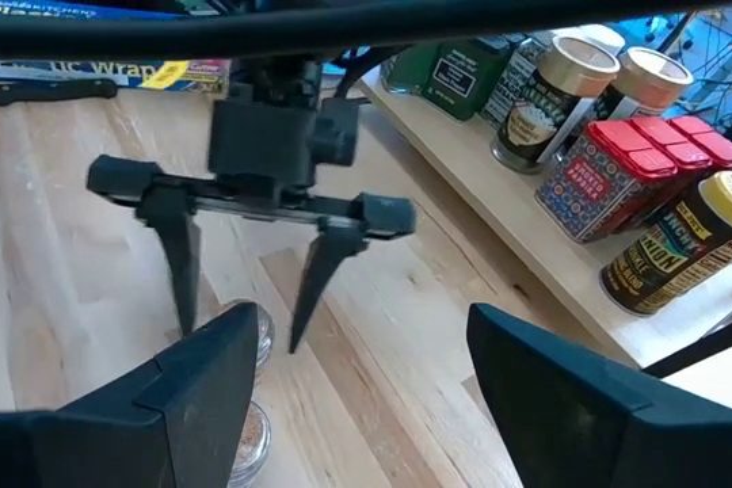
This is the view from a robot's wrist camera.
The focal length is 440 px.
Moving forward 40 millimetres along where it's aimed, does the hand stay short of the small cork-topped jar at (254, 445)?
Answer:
Yes
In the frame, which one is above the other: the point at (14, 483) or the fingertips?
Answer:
The fingertips
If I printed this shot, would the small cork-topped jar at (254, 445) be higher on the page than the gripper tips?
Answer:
No
